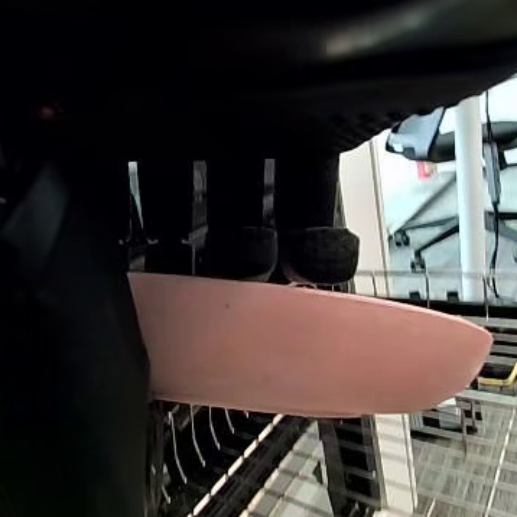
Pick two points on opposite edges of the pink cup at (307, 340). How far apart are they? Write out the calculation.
Real size ≈ 2.8 cm
Endpoints: (300, 414), (312, 289)
Size in pixels = √((312 − 300)² + (414 − 289)²) = 126 px
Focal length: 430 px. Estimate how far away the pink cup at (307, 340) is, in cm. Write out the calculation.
Depth = focal length × real size ÷ size in pixels = 430 × 2.8 ÷ 126 = 9.6 cm
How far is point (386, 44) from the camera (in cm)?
4.7
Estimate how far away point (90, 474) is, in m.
0.07
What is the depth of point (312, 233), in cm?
10.8
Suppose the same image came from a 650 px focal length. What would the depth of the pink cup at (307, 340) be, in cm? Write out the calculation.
Depth = focal length × real size ÷ size in pixels = 650 × 2.8 ÷ 126 = 14.4 cm
